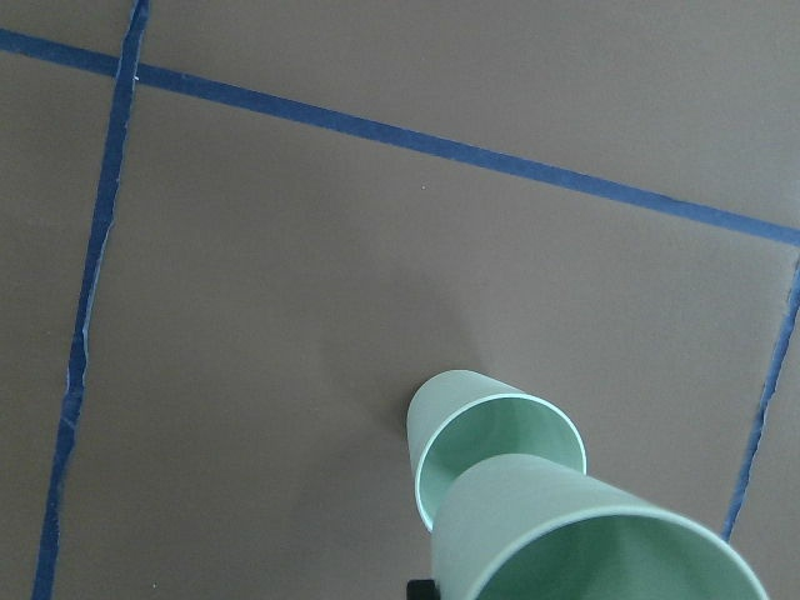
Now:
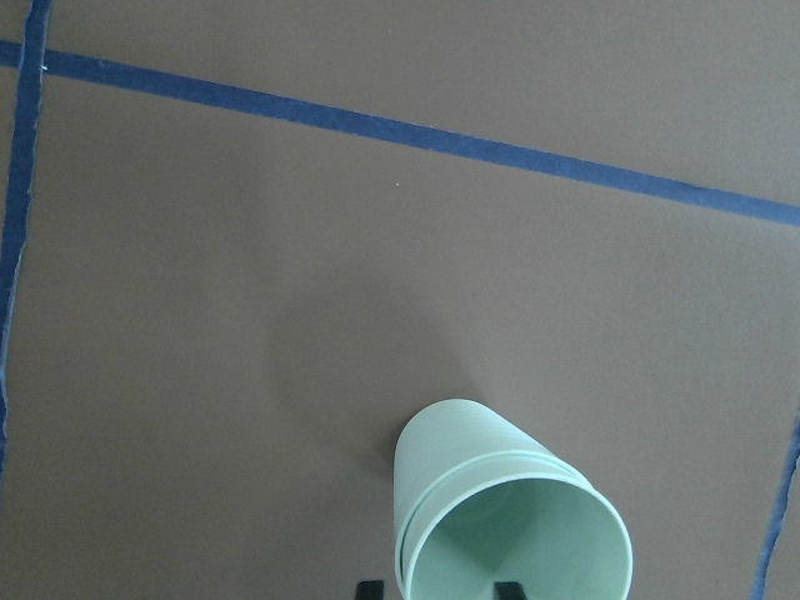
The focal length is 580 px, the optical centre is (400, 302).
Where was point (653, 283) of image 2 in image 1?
[636, 280]
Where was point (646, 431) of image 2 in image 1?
[626, 408]
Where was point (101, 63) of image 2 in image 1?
[183, 76]
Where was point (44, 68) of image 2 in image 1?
[136, 78]
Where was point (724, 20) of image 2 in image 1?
[705, 60]
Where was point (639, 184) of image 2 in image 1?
[627, 195]
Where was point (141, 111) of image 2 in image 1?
[214, 118]
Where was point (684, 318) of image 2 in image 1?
[662, 312]
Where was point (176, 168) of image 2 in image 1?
[240, 166]
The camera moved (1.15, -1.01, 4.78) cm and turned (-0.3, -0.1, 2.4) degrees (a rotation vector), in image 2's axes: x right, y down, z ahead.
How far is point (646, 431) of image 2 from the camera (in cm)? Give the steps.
In image 1: (626, 408)
Lens distortion: small
Corrected for the turn = (626, 408) rotated by (0.3, 0.1, -2.4) degrees = (631, 395)
Disparity in y = 395 - 431 = -36 px
Pixels from centre = 395 - 302 = 93 px
Depth = (focal length * move down - pixels from centre * move ahead) / disparity = (580 * (-1.01) - 93 * 4.78) / (-36) = (-585.8 - 444.54) / (-36) = -1030.34 / (-36) = 28.6 cm
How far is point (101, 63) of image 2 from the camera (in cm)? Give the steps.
In image 1: (183, 76)
Lens distortion: small
Corrected for the turn = (183, 76) rotated by (0.3, 0.1, -2.4) degrees = (174, 82)
Disparity in x = 174 - 101 = 73 px
Pixels from centre = 174 - 400 = -226 px
Depth = (focal length * move right - pixels from centre * move ahead) / disparity = (580 * 1.15 - (-226) * 4.78) / 73 = (667 - (-1080.28)) / 73 = 1747.28 / 73 = 23.9 cm
